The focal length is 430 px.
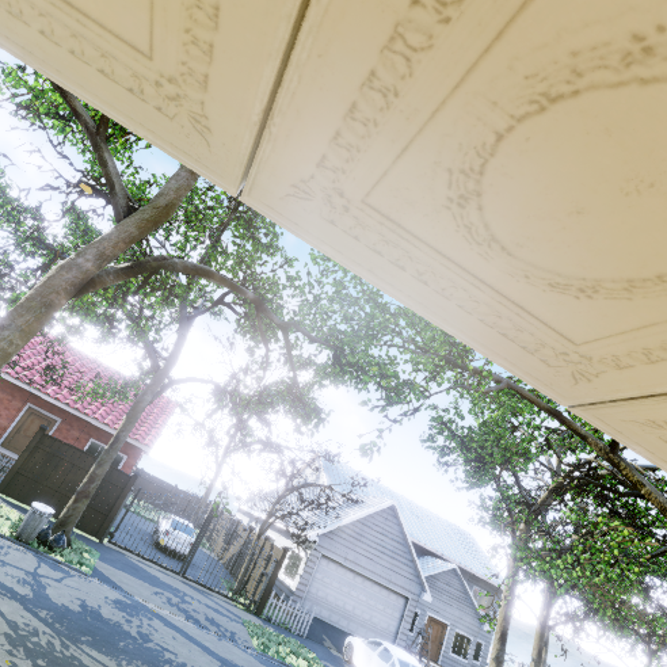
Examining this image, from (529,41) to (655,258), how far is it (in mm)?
395

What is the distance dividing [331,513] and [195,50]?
2415cm

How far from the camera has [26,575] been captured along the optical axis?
9.24 meters

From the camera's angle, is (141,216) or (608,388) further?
(141,216)

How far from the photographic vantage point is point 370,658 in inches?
607

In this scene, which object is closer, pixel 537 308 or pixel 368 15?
pixel 368 15

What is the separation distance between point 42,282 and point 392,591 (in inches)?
835

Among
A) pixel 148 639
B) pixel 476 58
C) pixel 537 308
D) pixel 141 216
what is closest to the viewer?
pixel 476 58

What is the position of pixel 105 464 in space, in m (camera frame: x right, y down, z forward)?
(-7.51, 4.28, 13.60)

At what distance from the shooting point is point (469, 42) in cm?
55

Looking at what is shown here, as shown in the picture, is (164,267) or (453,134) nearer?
(453,134)

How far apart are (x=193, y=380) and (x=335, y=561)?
11.0 metres

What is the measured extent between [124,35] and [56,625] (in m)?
10.4

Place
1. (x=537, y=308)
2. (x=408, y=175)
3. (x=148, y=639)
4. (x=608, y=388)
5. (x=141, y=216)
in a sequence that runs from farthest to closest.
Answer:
(x=148, y=639) > (x=141, y=216) > (x=608, y=388) > (x=537, y=308) > (x=408, y=175)

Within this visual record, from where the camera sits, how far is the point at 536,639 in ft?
77.3

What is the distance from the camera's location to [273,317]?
9775 millimetres

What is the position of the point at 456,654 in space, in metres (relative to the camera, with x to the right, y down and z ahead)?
(7.23, 19.24, 26.48)

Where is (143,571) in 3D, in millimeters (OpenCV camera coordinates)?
(-6572, 8162, 14321)

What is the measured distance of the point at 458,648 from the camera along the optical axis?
87.4 ft

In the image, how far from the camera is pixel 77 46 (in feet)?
2.57

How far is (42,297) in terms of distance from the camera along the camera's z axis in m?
5.64

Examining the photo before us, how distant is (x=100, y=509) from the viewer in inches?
605

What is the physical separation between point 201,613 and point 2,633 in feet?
26.0
